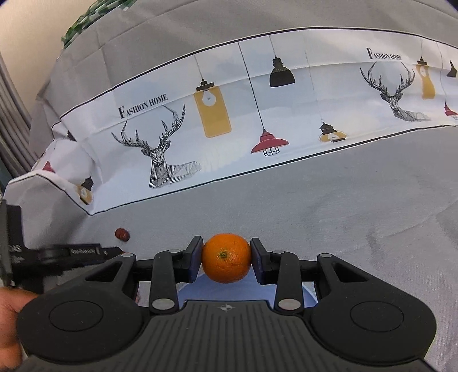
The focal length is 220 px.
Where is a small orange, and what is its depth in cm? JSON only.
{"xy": [226, 255], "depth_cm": 12.1}
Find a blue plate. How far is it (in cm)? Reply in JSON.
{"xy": [245, 290], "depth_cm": 24.3}
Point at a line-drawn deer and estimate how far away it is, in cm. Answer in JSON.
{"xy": [164, 174], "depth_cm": 47.2}
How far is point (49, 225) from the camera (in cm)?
32.3
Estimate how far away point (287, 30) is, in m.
0.35
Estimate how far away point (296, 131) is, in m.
0.43
